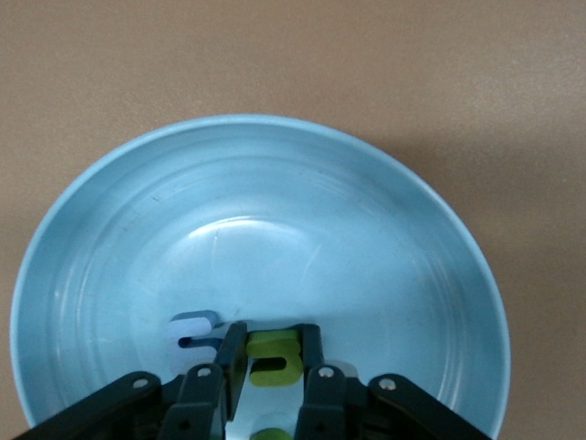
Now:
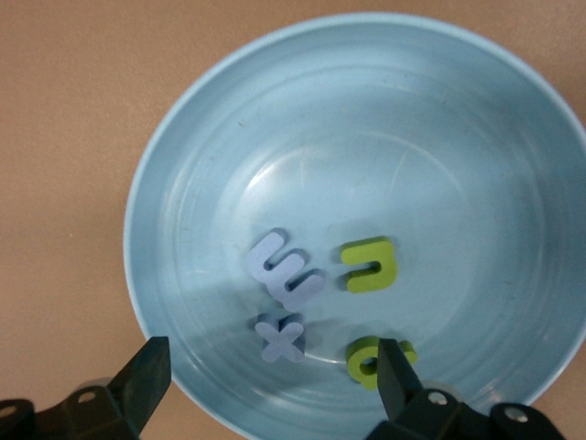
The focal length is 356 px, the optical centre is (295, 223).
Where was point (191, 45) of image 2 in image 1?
[118, 115]
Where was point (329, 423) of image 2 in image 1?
out of view
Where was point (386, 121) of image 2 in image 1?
[302, 212]
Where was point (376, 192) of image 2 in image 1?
[288, 281]
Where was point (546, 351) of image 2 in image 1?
out of view
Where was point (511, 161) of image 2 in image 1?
[423, 267]
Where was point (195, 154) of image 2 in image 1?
[105, 223]
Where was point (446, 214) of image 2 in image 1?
[358, 311]
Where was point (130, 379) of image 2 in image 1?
on the gripper
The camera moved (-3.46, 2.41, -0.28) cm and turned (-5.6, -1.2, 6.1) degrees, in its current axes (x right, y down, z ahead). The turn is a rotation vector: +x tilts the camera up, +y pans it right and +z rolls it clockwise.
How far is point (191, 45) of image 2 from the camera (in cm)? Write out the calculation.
In image 1: (118, 115)
Lens distortion: small
With the camera's turn undone = (118, 115) rotated by (5.6, 1.2, -6.1) degrees = (109, 97)
Disparity in x = 109 - 191 = -82 px
Pixels from centre = 109 - 295 = -186 px
Depth = (focal length * move right - pixels from centre * move ahead) / disparity = (356 * (-3.46) - (-186) * (-0.28)) / (-82) = (-1231.76 - 52.08) / (-82) = -1283.84 / (-82) = 15.7 cm
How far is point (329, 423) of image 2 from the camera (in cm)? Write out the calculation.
In image 1: out of view, so can't triangulate
Estimated depth ≈ 18.5 cm
